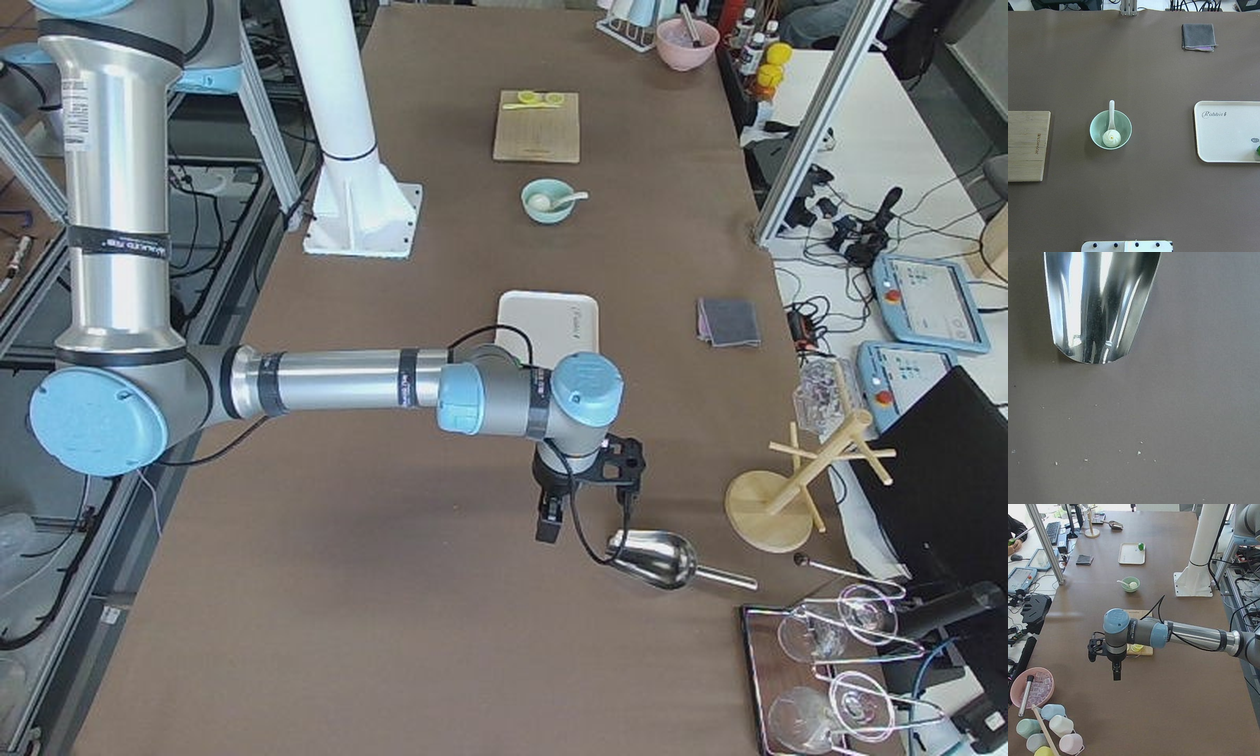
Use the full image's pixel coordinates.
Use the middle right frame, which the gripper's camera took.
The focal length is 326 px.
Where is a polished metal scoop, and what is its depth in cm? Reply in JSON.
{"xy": [1103, 297], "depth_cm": 28.7}
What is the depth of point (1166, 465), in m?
0.324
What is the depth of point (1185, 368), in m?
0.317
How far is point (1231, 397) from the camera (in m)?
0.321
